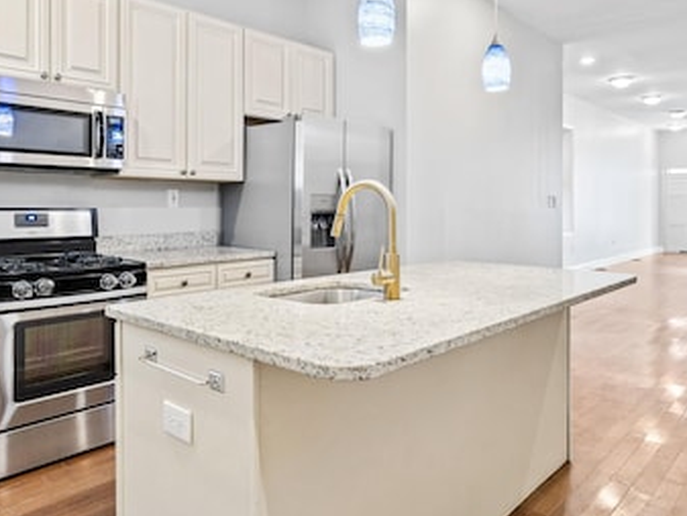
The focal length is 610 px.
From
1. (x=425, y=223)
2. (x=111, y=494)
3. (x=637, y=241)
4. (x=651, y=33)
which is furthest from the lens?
(x=637, y=241)

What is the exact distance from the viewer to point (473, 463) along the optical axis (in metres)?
2.16

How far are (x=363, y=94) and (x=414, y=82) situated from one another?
366 millimetres

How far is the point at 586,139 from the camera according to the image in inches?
400

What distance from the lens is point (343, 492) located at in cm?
160

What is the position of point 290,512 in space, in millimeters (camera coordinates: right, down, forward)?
(-127, 584, 1438)

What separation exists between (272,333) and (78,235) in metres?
2.30

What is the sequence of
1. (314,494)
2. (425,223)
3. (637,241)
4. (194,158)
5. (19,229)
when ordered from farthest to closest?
1. (637,241)
2. (425,223)
3. (194,158)
4. (19,229)
5. (314,494)

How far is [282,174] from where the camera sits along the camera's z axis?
11.9 ft

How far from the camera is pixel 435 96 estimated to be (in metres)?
4.42

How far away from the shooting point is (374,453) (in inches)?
66.8

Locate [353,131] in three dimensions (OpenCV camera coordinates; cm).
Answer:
(6, -81, 385)

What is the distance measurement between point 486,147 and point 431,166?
92 centimetres

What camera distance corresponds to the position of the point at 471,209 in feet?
16.3

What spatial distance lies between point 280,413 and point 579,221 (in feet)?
31.1

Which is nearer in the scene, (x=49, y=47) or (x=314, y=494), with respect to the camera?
(x=314, y=494)

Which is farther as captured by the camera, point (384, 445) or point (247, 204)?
point (247, 204)

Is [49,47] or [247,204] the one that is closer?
[49,47]

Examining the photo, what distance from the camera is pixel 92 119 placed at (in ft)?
9.87

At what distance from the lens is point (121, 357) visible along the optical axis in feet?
5.56

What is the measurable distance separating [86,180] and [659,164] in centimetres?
1342

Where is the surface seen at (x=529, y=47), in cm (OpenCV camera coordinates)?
(174, -201, 579)

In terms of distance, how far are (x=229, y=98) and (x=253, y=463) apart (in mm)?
2800
